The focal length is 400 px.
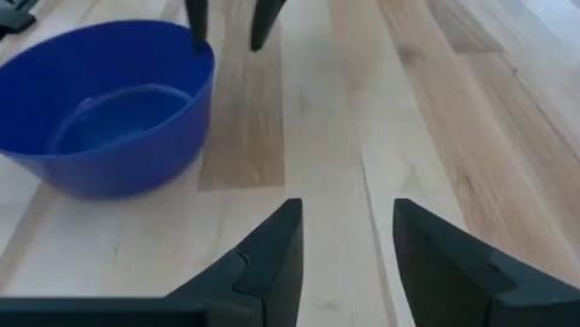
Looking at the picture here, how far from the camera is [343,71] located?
27.2cm

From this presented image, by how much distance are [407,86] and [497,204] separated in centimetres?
10.2

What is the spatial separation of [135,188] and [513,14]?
32.0 cm

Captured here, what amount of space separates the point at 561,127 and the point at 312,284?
0.176 m

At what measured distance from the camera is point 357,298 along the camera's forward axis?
161 mm

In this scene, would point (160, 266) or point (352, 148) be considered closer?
point (160, 266)

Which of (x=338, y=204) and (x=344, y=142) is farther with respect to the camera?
(x=344, y=142)

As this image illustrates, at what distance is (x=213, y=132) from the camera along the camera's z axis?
23.6 cm

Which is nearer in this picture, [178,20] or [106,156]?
[106,156]

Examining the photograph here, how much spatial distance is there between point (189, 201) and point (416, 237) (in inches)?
5.42

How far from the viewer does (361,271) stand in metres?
0.168

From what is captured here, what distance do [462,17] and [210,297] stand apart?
1.087 feet

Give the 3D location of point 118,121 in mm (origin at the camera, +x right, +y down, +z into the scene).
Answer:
(-105, -26, 248)

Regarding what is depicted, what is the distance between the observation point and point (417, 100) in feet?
0.805

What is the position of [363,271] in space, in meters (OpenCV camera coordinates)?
(0.031, 0.045, 0.168)

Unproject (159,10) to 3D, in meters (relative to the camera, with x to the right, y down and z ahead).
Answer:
(-0.116, -0.135, 0.349)

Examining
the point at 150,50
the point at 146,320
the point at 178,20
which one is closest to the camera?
the point at 146,320

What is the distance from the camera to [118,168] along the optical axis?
184 mm

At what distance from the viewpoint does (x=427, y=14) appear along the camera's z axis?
322 mm

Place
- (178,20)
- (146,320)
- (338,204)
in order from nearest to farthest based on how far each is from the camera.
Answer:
(146,320)
(338,204)
(178,20)

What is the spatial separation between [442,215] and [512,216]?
3.3 centimetres

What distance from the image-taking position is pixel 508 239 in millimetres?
175

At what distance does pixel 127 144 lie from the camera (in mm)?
174
